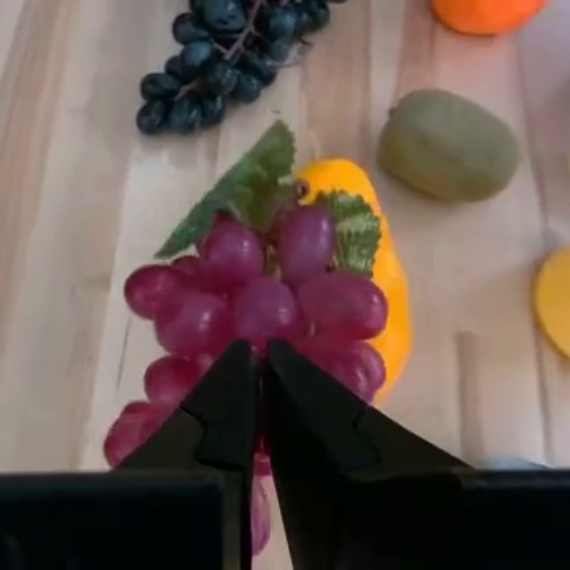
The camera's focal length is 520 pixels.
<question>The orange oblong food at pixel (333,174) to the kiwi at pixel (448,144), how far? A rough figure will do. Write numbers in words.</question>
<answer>Seven centimetres.</answer>
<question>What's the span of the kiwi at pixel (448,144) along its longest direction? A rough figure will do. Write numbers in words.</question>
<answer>Seven centimetres.</answer>
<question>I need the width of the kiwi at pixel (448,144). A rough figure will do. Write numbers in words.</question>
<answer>Five centimetres.</answer>
